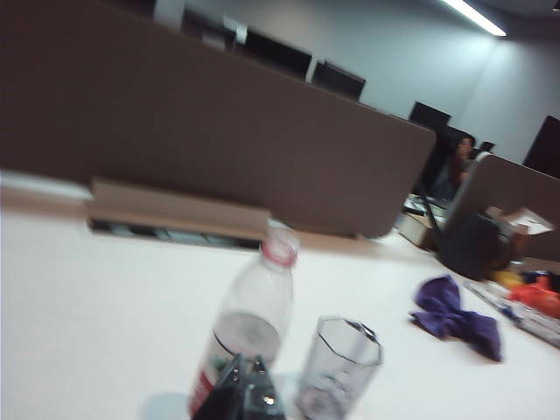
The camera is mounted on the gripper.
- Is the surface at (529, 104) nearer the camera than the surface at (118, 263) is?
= no
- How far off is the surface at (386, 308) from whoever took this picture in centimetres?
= 79.8
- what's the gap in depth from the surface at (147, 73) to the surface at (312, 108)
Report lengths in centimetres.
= 14.5
